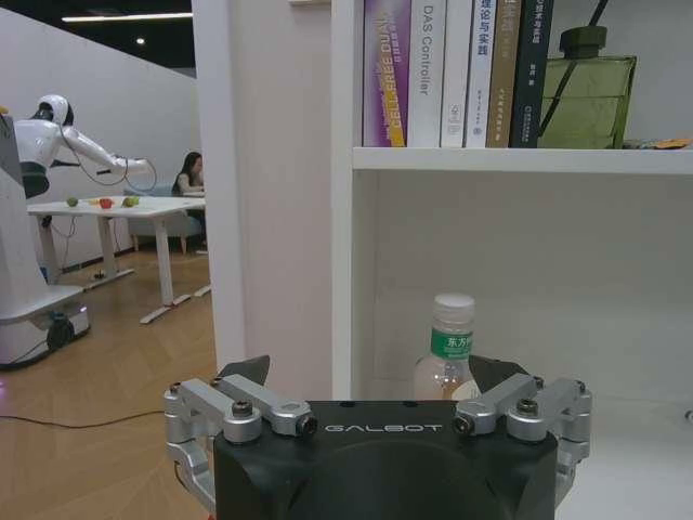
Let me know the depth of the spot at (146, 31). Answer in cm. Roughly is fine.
551
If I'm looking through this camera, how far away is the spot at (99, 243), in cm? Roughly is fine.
439
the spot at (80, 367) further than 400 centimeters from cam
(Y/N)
N
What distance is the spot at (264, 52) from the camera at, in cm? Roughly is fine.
59
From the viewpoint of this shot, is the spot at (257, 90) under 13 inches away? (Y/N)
N
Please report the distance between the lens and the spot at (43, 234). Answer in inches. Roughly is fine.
122
